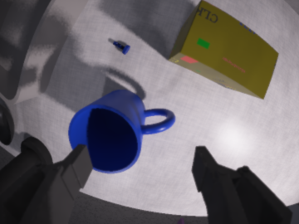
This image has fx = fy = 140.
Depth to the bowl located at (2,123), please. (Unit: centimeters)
~22.5 centimeters

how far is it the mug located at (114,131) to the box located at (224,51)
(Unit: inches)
~7.3 inches

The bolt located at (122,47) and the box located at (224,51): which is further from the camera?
the bolt

